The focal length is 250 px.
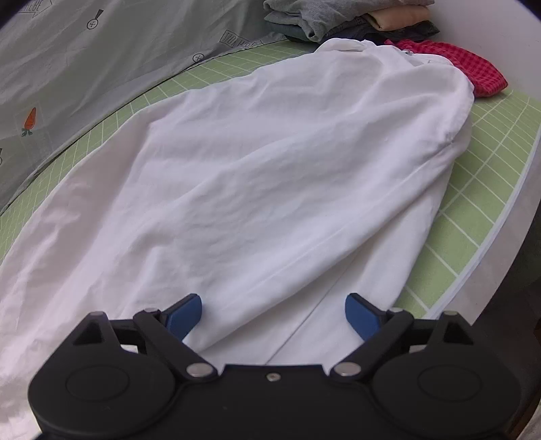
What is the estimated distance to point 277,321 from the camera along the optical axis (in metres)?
0.15

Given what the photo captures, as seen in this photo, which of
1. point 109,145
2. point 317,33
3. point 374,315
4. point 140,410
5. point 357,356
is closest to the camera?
point 140,410

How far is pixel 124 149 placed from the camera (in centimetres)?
21.0

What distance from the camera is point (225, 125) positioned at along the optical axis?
0.692ft

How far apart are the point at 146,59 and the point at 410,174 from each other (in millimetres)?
624

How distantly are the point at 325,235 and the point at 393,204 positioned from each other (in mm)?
51

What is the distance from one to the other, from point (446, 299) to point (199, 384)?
0.17 meters

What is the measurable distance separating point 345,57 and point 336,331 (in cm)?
26.0

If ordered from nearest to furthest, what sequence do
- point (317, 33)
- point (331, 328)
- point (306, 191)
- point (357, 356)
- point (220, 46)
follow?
point (357, 356) < point (331, 328) < point (306, 191) < point (317, 33) < point (220, 46)

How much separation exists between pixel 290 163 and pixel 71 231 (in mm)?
230

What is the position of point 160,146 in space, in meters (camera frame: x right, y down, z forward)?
(-0.111, -0.085, 0.211)

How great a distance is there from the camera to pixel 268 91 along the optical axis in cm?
22.2

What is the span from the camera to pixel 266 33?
0.51 metres

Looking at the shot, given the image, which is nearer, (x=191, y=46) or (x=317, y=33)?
(x=317, y=33)

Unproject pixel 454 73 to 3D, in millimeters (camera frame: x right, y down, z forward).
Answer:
(166, -150, 153)

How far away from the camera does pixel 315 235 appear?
159 millimetres

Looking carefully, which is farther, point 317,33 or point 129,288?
point 317,33

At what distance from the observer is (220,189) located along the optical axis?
0.17 m

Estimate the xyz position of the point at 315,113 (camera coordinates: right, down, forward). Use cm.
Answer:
(3.6, -11.1, 20.7)

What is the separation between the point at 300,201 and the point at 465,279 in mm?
139

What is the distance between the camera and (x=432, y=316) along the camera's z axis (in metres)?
0.14

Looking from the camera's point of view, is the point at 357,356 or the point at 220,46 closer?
the point at 357,356

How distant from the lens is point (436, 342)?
6.2 centimetres
